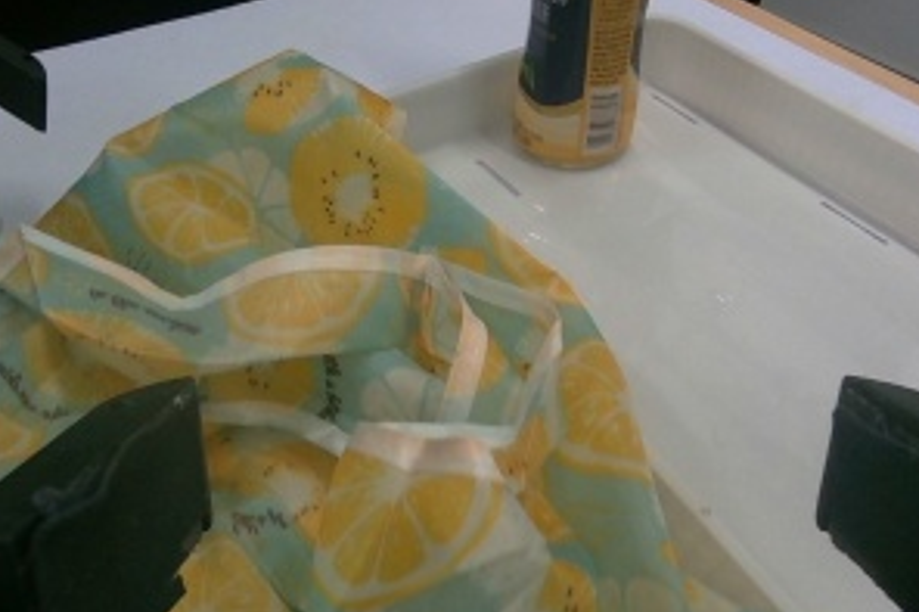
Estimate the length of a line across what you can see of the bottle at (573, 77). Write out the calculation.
True span ≈ 5.2 cm
Edge pixels: (520, 72), (634, 84)
Apparent span = sqrt((634 - 520)^2 + (84 - 72)^2) = 115 px
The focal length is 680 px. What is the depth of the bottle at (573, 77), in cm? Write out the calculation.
Distance from the camera = focal length * true span / apparent span = 680 * 5.2 / 115 = 30.7 cm
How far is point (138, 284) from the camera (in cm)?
20.8
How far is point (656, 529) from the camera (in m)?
0.14
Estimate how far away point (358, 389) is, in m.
0.20
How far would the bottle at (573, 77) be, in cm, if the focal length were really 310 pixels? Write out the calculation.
Distance from the camera = focal length * true span / apparent span = 310 * 5.2 / 115 = 14.0 cm
